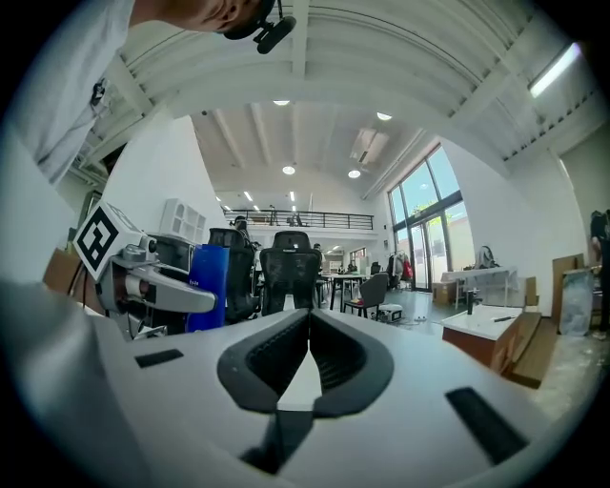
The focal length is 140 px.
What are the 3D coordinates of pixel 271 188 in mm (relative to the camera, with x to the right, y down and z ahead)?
(-1854, -2478, 6612)

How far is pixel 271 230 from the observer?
628.1cm

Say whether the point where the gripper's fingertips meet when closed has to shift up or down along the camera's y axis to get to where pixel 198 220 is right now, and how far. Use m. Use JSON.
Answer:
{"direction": "up", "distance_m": 0.455}

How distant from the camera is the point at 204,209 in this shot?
9.792 ft

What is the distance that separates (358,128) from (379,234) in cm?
456.7

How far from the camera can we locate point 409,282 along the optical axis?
171.86 inches

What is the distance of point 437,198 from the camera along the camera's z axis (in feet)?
11.293

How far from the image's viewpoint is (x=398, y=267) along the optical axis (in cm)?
455.0

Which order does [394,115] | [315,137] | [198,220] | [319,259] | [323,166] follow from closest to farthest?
[319,259] → [198,220] → [394,115] → [315,137] → [323,166]

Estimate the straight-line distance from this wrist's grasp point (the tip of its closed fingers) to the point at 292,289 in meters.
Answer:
1.117

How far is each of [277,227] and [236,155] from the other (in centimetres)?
383.7

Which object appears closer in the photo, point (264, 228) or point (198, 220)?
point (198, 220)

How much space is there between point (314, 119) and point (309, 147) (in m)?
1.286

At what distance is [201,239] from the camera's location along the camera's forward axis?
2.705 m

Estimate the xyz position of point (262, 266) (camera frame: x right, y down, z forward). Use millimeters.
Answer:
(-398, 229, 1174)

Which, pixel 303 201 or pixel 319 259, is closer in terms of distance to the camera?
pixel 319 259

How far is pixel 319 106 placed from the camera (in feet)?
12.259

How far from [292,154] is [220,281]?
7.162 meters

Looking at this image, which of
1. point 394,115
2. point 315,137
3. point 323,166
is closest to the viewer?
point 394,115

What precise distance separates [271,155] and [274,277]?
669.8 cm

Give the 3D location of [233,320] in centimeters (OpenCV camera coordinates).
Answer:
(-67.4, 72.7, 109.8)

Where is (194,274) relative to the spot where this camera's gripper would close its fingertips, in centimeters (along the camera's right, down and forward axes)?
(-14.1, -0.7, 4.7)

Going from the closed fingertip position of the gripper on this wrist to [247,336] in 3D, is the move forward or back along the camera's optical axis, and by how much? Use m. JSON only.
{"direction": "back", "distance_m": 0.049}

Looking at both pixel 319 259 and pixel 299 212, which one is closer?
pixel 319 259

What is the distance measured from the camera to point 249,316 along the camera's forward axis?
1212mm

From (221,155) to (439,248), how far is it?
9.318 meters

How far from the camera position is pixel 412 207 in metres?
4.580
